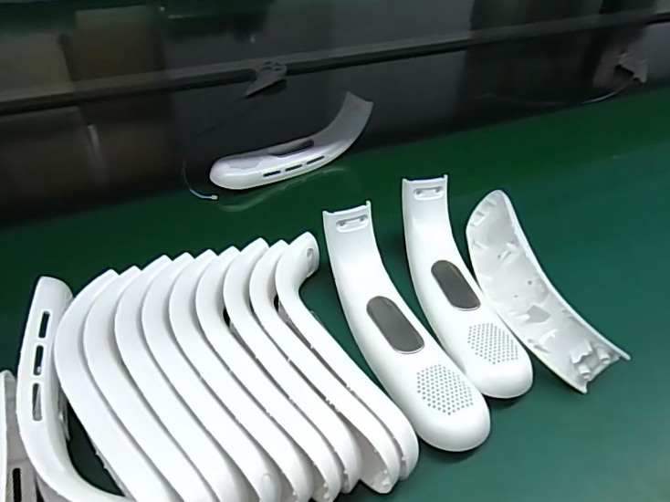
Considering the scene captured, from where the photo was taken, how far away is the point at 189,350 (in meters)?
0.322

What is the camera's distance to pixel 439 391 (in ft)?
1.105

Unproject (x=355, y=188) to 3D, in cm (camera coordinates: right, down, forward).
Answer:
(2.6, -7.8, 65.1)

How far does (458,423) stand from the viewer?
32.3cm

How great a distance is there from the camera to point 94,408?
288mm

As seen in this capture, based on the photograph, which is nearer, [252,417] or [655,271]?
[252,417]

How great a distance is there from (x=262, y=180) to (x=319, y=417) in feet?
1.069

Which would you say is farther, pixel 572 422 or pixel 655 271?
pixel 655 271

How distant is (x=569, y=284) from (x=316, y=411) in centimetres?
28.4

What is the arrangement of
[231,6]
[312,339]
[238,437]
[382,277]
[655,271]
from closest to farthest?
[238,437]
[312,339]
[382,277]
[655,271]
[231,6]

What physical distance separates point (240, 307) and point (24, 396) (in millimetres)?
134

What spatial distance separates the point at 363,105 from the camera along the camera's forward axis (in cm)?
60.7

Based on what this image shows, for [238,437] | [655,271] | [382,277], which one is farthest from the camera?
[655,271]

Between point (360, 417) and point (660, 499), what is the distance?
0.193 metres

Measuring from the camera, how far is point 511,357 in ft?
1.179

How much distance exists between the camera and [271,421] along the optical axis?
288 millimetres

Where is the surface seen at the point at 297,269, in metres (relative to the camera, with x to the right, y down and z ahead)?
(-0.029, 0.015, 0.406)

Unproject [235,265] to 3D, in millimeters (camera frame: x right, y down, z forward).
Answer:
(-75, 11, 393)

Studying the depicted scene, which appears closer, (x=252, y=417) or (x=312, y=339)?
(x=252, y=417)

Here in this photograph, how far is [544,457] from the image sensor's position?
331 millimetres

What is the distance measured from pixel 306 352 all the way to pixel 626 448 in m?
0.220

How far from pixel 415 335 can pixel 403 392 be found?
0.047 metres

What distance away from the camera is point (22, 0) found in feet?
3.521
